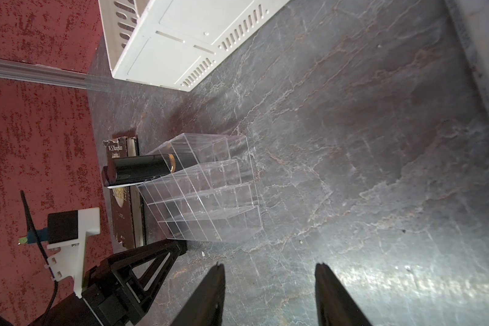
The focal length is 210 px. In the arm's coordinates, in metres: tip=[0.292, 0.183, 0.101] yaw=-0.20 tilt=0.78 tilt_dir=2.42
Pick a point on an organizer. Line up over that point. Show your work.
Organizer: pixel (175, 26)
Spot straight below the gripper: (341, 219)
Error right in the image ≈ -0.119 m
Error up in the image ≈ 0.146 m
Image right, in the arm's axes = (cos(yaw), sin(yaw)) = (cos(-0.20), sin(-0.20)) = (0.980, -0.199)
Image up, in the arm's axes = (-sin(yaw), cos(yaw)) = (0.199, 0.980)
Move = error right · image right + error up · image up = -0.119 · (0.980, -0.199) + 0.146 · (0.199, 0.980) = (-0.088, 0.167) m
Target = tip + move = (0.292, 0.183) + (-0.088, 0.167) = (0.204, 0.350) m
Length of the move = √((-0.088)² + 0.167²) = 0.189 m
Lined up to begin with (within 0.02 m)? 0.189 ≥ 0.02, so no
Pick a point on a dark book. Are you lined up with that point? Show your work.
Dark book: pixel (126, 209)
Spot straight below the gripper: (341, 219)
Error right in the image ≈ -0.421 m
Error up in the image ≈ -0.077 m, after correcting for the viewing angle (in raw pixels, the point is above the landing spot)
Image right, in the arm's axes = (cos(yaw), sin(yaw)) = (cos(-0.20), sin(-0.20)) = (0.980, -0.199)
Image up, in the arm's axes = (-sin(yaw), cos(yaw)) = (0.199, 0.980)
Move = error right · image right + error up · image up = -0.421 · (0.980, -0.199) + (-0.077) · (0.199, 0.980) = (-0.428, 0.008) m
Target = tip + move = (0.292, 0.183) + (-0.428, 0.008) = (-0.136, 0.191) m
Length of the move = √((-0.428)² + 0.008²) = 0.428 m
Lined up (within 0.02 m)? 0.428 ≥ 0.02, so no
